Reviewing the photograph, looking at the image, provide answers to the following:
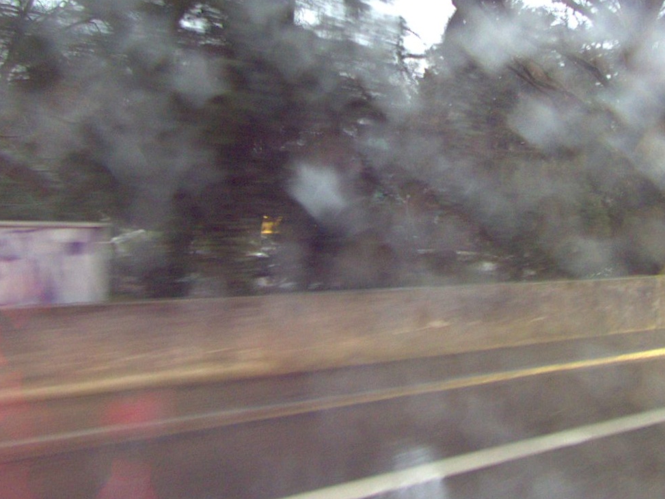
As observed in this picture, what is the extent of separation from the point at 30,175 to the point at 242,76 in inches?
295

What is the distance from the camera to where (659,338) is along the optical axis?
373 inches

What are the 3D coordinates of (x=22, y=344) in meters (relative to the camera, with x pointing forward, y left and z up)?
(5.79, 2.60, -0.76)

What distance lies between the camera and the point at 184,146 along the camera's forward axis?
743cm

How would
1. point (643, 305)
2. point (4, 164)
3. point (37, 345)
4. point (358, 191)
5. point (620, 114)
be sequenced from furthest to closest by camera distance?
point (620, 114), point (4, 164), point (643, 305), point (358, 191), point (37, 345)

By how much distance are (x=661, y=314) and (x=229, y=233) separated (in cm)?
729

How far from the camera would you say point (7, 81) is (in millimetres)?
7489

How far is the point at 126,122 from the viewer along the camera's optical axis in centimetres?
704

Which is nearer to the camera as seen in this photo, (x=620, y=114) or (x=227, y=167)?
(x=227, y=167)

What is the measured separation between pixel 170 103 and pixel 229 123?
73cm

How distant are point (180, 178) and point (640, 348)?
6.13 meters

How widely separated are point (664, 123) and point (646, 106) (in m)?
0.47

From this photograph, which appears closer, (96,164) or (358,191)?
(96,164)

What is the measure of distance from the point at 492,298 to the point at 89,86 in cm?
531

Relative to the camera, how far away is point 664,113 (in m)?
12.9

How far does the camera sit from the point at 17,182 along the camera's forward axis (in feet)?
37.6

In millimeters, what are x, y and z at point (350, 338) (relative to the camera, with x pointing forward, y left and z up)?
(7502, -202, -939)

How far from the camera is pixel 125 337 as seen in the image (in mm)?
6208

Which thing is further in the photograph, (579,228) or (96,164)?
(579,228)

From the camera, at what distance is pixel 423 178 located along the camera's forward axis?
9653 millimetres

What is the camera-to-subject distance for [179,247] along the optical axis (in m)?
8.17

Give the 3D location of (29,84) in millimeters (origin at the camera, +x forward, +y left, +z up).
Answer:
(7138, 3166, 1659)

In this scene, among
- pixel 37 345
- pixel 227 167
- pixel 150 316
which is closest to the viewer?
pixel 37 345
